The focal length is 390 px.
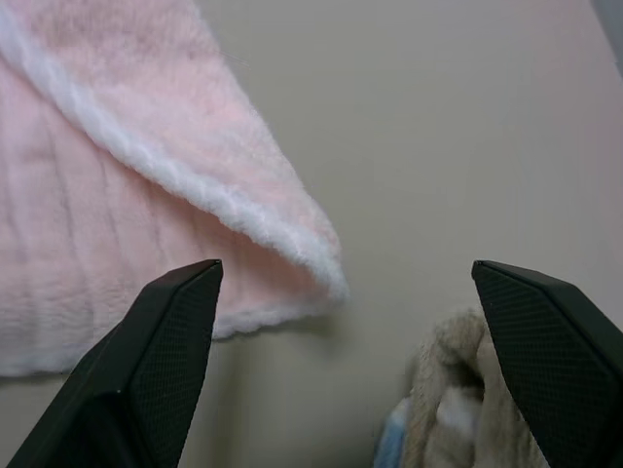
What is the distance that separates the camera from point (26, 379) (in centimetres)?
9.6

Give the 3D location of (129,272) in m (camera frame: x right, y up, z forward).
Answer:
(-0.050, -0.011, 0.108)

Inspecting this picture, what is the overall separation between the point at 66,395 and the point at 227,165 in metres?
0.09

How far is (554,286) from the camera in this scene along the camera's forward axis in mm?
76

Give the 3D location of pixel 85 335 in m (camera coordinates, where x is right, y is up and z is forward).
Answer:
(-0.058, -0.027, 0.099)

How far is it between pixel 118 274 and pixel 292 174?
0.07 meters

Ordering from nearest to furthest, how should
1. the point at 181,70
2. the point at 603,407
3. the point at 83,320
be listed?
the point at 603,407 → the point at 83,320 → the point at 181,70

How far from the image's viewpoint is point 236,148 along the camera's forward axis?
0.457 ft

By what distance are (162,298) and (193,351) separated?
1.5cm

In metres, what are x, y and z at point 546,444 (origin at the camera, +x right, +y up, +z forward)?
(0.047, -0.041, 0.073)

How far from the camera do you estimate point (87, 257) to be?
103mm

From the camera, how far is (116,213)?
0.362 ft

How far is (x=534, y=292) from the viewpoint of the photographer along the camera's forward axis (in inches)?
2.98

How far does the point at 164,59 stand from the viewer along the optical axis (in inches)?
5.46

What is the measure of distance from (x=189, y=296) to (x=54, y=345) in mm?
47

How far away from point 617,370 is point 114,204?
0.12 m

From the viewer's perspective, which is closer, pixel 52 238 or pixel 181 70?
pixel 52 238

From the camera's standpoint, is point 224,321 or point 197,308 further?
point 224,321

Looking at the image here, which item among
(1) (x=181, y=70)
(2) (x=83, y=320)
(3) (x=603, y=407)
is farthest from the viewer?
(1) (x=181, y=70)

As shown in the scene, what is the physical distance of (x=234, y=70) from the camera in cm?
15.3

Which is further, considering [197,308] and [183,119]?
[183,119]

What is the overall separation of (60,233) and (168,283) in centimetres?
4.7

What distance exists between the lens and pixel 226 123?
0.14 metres
